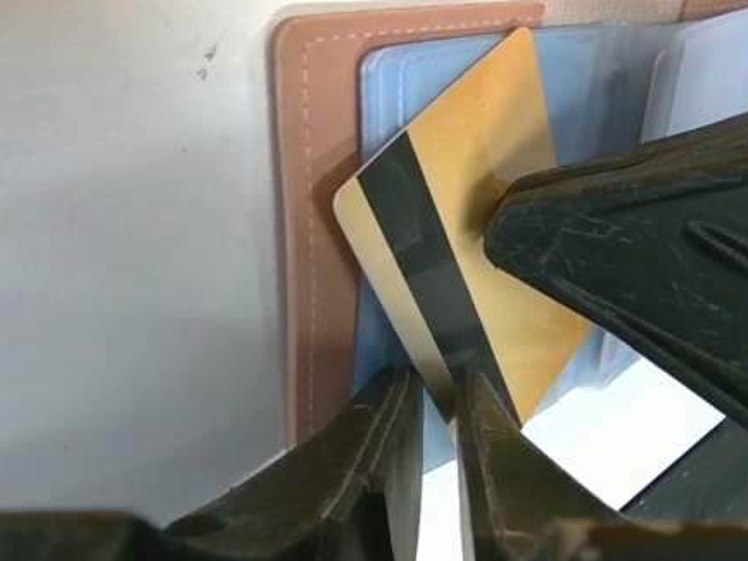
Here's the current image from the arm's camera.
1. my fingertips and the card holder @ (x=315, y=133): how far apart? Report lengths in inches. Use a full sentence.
The distance separating the card holder @ (x=315, y=133) from the fingertips is 2 inches.
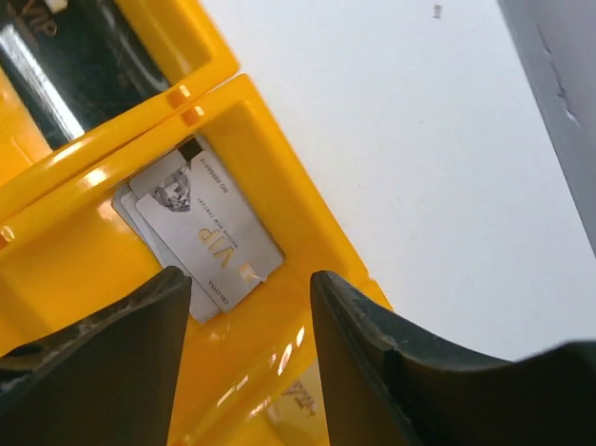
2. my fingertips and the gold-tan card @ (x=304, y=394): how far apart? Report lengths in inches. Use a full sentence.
The distance separating the gold-tan card @ (x=304, y=394) from the fingertips is 7 inches.
